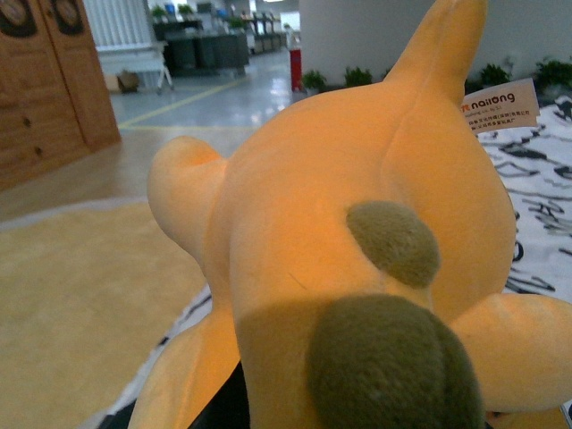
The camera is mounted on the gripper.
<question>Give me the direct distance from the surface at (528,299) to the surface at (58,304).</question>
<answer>56.0 inches</answer>
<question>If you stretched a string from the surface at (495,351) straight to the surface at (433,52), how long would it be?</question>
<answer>4.5 inches</answer>
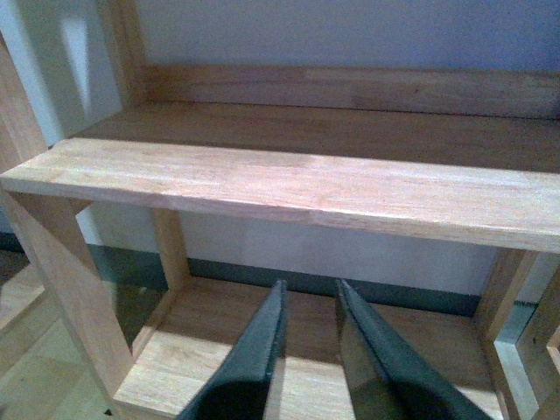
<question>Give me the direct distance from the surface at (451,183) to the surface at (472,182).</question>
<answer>0.8 inches</answer>
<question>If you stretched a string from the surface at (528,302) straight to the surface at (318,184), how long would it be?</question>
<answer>22.8 inches</answer>
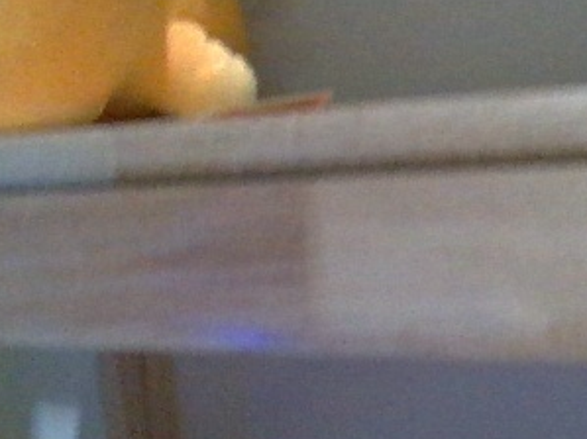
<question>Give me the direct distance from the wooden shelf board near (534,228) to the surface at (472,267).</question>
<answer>0.8 inches</answer>
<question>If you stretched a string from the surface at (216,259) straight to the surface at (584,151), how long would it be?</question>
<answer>4.3 inches</answer>
